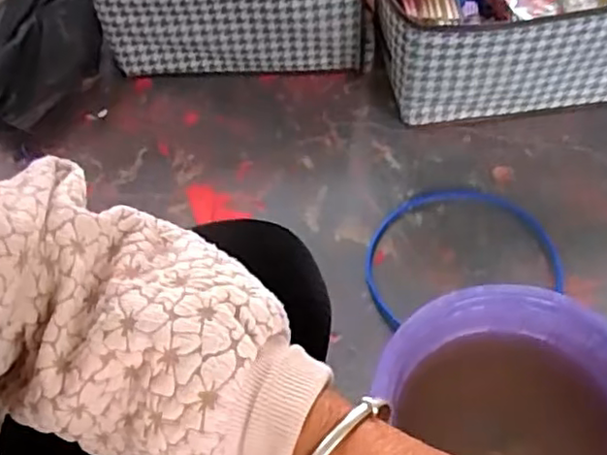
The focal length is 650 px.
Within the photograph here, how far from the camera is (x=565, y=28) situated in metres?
0.93

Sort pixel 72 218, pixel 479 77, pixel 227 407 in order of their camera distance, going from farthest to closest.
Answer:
pixel 479 77
pixel 72 218
pixel 227 407

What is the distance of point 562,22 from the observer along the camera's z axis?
916 mm

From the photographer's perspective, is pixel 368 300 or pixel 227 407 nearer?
pixel 227 407

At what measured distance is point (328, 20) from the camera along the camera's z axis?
1.03 m

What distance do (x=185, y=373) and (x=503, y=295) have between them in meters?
0.55

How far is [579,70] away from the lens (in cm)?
100.9

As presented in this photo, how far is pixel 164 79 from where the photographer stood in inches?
43.26

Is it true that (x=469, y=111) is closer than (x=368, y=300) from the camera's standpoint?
No

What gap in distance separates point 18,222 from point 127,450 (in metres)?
0.12

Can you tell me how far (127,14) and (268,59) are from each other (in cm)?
23.2

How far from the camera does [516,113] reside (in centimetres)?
106.1

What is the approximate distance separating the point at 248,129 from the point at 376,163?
8.40 inches

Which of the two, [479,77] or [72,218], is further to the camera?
[479,77]

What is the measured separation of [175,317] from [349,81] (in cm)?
88.2

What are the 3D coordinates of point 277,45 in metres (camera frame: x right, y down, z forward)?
(-0.044, -0.289, 1.058)

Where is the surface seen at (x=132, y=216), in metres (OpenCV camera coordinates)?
(-0.085, -0.005, 0.318)

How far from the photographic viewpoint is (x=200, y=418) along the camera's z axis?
0.26 meters

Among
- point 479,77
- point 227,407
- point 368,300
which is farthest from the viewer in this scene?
point 479,77

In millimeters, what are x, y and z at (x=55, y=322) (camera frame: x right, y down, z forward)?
(-109, 42, 277)

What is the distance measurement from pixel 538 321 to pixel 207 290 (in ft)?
1.84

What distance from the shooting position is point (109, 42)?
1.05 meters

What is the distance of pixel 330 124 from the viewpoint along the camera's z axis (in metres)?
1.03
